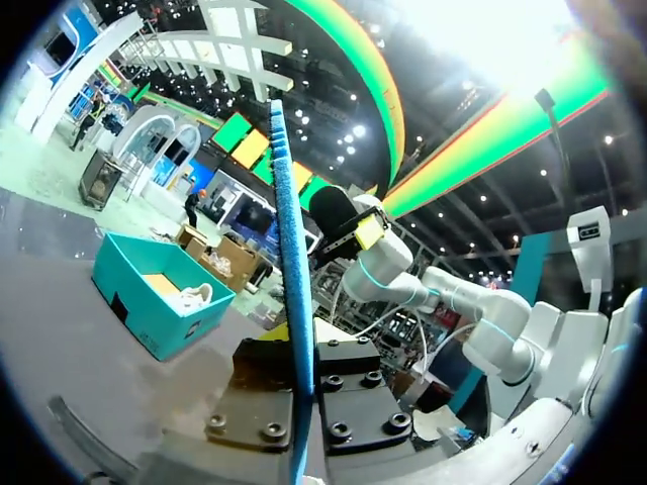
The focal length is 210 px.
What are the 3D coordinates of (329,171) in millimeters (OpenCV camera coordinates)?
(476, -2667, 7785)

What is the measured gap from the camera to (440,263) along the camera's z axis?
2390 millimetres

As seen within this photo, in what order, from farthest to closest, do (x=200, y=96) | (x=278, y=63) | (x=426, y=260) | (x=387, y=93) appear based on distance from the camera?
(x=200, y=96), (x=278, y=63), (x=387, y=93), (x=426, y=260)

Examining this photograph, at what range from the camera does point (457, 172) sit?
392.9 centimetres

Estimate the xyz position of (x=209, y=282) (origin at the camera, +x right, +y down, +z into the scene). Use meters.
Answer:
(-0.375, 0.143, 0.677)

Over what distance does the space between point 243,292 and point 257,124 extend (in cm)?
641.7

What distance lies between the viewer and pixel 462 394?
4.816 ft

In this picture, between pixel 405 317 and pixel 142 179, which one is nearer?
pixel 405 317

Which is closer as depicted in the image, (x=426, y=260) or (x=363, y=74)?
(x=426, y=260)

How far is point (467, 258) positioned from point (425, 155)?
4257 mm

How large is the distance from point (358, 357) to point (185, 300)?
547 millimetres

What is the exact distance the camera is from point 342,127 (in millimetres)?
5757

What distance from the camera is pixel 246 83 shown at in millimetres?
5642

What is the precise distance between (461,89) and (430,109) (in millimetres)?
1069

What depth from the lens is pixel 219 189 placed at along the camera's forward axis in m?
7.03

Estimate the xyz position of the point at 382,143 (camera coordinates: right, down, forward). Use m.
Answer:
(1.840, -2.722, 5.315)

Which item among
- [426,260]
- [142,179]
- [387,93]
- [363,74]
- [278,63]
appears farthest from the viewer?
[278,63]

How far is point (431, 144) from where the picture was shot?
4.71 meters

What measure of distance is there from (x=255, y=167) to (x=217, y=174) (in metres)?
1.43

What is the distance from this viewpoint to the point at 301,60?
418.5 centimetres

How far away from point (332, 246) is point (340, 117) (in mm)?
6320

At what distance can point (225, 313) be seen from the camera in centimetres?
80.4

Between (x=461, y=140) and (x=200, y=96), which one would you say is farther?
(x=200, y=96)
